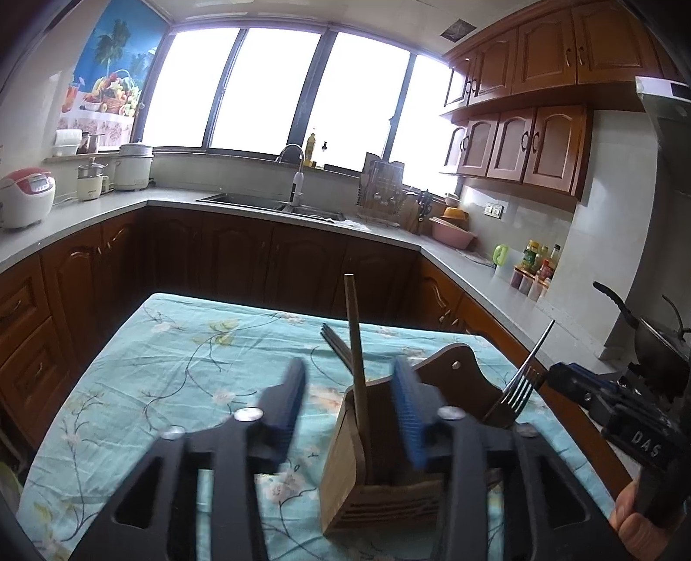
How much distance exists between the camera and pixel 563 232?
966 mm

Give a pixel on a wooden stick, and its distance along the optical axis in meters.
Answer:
[356,345], 0.134 meters

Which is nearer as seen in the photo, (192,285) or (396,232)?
(192,285)

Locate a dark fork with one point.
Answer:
(334, 345)

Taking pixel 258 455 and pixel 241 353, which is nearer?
pixel 258 455

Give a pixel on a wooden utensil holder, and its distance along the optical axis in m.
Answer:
(341, 471), 0.144 m

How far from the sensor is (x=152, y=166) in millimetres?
1465

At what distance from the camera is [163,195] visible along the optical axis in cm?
117.5

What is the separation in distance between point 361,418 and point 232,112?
2097mm

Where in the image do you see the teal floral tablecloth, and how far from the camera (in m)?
(171,367), 0.290 m

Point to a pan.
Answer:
[649, 337]

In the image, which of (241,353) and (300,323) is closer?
(241,353)

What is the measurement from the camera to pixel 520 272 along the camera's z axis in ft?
3.318

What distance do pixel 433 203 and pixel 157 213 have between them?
1.697 meters

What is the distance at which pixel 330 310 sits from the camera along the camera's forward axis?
1.394 m

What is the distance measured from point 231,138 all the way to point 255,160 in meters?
0.333

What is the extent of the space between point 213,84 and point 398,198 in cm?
163.5

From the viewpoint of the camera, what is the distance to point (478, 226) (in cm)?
168.1

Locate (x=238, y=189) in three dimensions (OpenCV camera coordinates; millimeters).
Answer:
(-722, -624, 1645)

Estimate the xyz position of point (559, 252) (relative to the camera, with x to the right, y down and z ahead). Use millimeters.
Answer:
(995, -145, 953)

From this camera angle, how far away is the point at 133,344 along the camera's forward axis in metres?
0.296

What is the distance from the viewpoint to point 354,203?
173.9 cm
